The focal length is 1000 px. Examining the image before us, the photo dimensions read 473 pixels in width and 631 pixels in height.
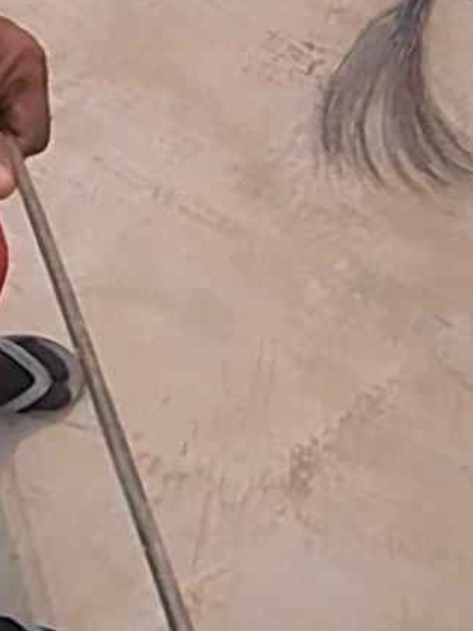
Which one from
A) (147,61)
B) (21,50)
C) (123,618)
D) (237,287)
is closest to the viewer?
(21,50)

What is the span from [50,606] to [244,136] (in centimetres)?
79.0

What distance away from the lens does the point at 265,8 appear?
1779 mm

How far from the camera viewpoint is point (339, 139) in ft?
5.43

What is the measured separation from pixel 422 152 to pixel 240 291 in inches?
15.60

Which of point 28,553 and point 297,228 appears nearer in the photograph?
point 28,553

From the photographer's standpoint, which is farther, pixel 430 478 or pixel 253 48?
pixel 253 48

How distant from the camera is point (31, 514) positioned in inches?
56.73

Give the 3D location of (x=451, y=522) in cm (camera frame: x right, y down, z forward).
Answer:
(30.3, 29.0, 141.0)

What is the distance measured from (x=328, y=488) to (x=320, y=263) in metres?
0.35

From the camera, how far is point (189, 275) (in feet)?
5.13

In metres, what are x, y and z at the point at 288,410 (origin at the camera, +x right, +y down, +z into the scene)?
(0.078, 0.139, 1.482)

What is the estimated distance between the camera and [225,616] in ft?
4.57

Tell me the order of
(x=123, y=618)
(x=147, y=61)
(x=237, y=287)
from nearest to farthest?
(x=123, y=618)
(x=237, y=287)
(x=147, y=61)

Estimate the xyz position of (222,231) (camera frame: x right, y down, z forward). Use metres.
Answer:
(-0.022, -0.136, 1.599)

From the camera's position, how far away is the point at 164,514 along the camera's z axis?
144.6cm

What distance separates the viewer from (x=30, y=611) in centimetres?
138.5

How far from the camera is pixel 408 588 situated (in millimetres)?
1392

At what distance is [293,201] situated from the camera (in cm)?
161.9

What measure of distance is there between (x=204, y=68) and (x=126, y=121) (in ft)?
0.56

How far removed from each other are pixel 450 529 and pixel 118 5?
1.06 m

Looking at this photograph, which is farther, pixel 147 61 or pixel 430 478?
pixel 147 61

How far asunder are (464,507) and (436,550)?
0.07 metres
